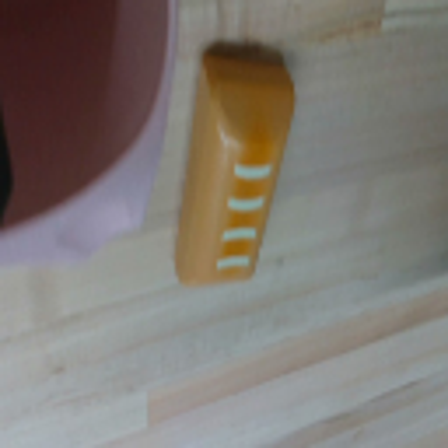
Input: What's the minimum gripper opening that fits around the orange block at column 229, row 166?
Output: Looks like 4.3 cm.
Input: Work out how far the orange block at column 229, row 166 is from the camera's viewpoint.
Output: The camera is 20.6 cm from the orange block at column 229, row 166.
